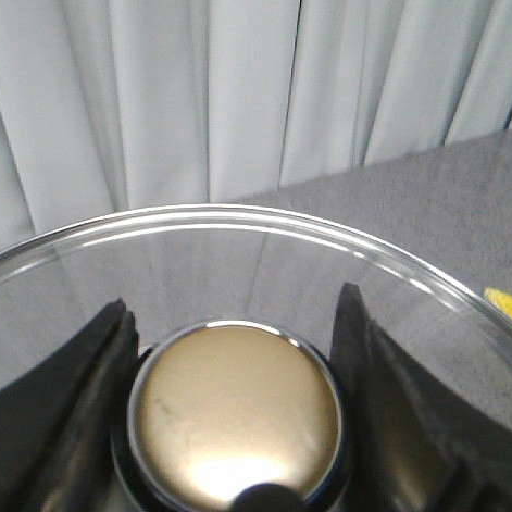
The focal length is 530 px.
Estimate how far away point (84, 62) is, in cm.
45.4
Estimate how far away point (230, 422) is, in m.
0.093
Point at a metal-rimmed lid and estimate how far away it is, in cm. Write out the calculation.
Location: (236, 406)
Endpoints: (128, 428), (338, 398)
Span in the image = sqrt((338 - 128)**2 + (428 - 398)**2) = 212 px
Actual span ~ 3.8 cm
Distance from the camera = focal length * actual span / span in the image = 530 * 3.8 / 212 = 9.5 cm
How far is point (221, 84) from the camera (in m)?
0.523
